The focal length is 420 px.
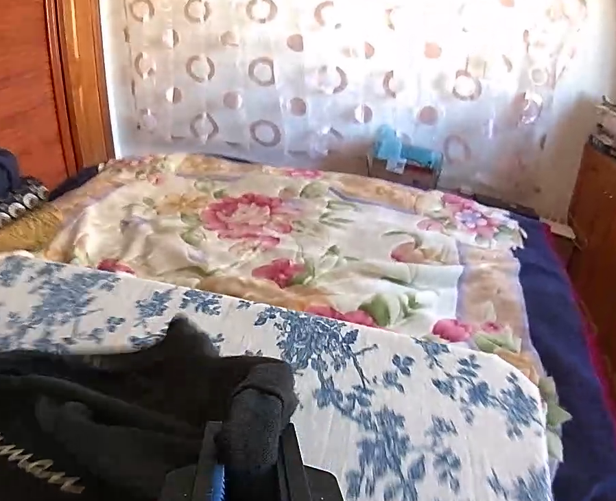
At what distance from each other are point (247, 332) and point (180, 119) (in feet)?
6.904

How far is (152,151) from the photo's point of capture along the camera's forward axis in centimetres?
224.4

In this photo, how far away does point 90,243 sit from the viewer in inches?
34.29

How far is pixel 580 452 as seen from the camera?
19.36 inches

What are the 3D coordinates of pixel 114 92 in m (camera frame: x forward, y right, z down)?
(2.109, -1.024, -0.930)

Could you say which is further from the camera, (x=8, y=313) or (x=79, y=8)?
(x=79, y=8)

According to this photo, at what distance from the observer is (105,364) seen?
0.154 m

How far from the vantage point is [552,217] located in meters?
1.933

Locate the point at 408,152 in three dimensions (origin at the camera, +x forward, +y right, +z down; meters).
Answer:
(1.899, 0.463, -0.460)

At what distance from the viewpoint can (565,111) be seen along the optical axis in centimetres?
170.1

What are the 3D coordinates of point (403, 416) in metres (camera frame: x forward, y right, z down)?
(0.212, 0.053, 0.086)

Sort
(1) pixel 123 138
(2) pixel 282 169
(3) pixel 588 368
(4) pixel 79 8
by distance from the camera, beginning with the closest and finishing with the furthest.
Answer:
(3) pixel 588 368 → (2) pixel 282 169 → (4) pixel 79 8 → (1) pixel 123 138

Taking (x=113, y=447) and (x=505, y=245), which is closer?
(x=113, y=447)

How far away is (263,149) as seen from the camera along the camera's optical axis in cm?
213.2

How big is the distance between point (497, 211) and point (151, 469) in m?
1.342

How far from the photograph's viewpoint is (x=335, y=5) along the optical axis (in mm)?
1734

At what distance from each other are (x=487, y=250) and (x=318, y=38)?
1324 millimetres

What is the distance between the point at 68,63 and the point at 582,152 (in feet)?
7.122

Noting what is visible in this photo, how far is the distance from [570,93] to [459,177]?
73.4cm

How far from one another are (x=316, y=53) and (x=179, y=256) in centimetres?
141.9

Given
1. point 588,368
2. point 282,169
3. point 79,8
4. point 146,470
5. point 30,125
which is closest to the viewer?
point 146,470

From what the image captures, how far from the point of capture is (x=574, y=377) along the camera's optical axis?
0.634 meters

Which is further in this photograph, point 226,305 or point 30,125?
point 30,125
